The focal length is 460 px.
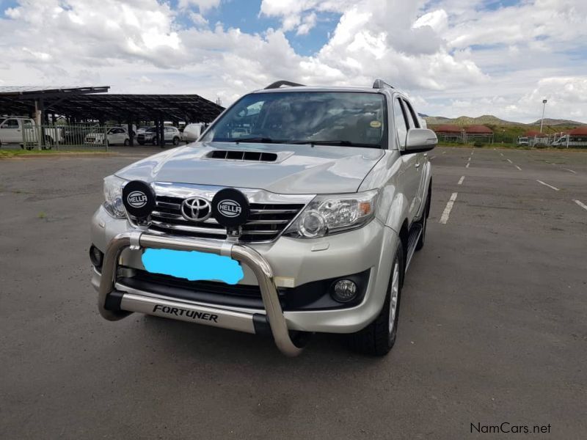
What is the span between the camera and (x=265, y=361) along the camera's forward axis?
2.94m

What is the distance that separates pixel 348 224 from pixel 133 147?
33.3 meters

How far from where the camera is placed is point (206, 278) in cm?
243

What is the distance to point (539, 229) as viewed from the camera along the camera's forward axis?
286 inches

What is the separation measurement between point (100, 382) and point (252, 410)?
0.93m

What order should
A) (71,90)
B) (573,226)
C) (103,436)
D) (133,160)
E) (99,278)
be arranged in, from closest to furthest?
(103,436), (99,278), (573,226), (133,160), (71,90)

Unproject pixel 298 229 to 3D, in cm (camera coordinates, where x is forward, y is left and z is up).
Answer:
(242, -2, -5)

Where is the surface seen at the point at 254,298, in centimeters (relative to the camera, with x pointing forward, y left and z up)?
(245, 20, -41)

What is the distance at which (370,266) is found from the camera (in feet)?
8.26

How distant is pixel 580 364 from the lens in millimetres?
2998

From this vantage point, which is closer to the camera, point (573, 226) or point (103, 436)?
point (103, 436)

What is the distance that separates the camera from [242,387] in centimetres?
266

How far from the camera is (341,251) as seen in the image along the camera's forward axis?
2414mm

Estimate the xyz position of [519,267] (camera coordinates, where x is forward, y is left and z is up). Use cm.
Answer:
(516, -251, -53)

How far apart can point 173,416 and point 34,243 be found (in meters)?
4.12

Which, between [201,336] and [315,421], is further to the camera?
[201,336]

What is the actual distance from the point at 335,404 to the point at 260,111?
2.56 metres

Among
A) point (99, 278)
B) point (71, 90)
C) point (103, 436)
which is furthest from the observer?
point (71, 90)

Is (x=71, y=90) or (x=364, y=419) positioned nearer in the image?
(x=364, y=419)

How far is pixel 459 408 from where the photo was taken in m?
2.51

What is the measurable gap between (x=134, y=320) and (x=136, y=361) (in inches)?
25.6

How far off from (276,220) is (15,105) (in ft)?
117

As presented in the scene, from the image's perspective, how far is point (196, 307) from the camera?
2.46 meters
